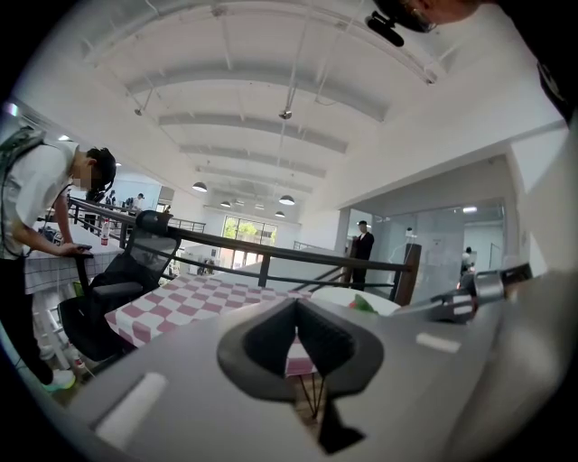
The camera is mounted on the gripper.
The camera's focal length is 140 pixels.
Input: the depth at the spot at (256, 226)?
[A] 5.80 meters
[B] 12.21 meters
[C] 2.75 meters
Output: A
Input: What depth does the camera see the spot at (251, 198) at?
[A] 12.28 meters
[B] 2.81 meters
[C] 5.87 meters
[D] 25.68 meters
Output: C
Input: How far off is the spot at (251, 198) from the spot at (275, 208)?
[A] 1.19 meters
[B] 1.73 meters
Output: A
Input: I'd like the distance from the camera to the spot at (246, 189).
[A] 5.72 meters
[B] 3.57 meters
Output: A
